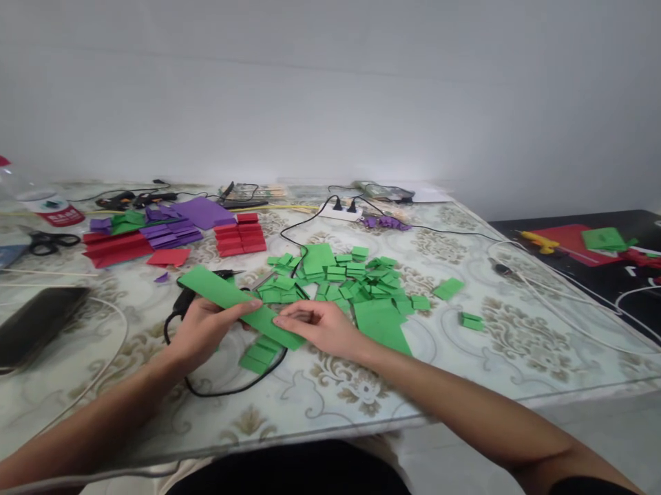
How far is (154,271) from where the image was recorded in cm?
43.4

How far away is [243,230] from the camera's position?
0.530 metres

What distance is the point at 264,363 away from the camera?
1.042 ft

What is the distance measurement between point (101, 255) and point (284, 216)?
435mm

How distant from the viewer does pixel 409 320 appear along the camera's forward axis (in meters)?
0.417

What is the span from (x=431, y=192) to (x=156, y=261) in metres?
0.901

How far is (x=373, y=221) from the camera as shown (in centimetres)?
64.8

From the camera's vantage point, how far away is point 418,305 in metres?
0.444

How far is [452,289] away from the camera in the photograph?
19.19 inches

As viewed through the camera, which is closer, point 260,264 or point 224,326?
point 224,326

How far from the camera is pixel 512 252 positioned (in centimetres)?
63.4

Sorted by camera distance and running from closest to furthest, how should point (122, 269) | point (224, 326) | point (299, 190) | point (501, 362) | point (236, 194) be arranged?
point (224, 326) < point (501, 362) < point (122, 269) < point (236, 194) < point (299, 190)

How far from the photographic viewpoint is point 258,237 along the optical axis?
52.5cm

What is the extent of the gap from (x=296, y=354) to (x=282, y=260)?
0.238 m

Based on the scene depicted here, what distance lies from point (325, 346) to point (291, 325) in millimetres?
56

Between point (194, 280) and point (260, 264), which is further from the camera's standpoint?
point (260, 264)

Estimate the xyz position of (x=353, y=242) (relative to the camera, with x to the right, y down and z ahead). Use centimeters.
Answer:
(5.9, -1.9, 58.9)

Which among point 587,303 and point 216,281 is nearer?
point 216,281

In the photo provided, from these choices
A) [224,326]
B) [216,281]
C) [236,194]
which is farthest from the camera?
[236,194]

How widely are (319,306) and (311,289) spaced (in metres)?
0.141

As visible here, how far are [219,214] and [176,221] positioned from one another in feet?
0.369

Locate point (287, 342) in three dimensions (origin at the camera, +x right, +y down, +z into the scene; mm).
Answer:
(-62, 180, 311)

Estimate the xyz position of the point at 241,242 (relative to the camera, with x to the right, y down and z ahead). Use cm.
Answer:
(-20.7, -1.6, 49.5)
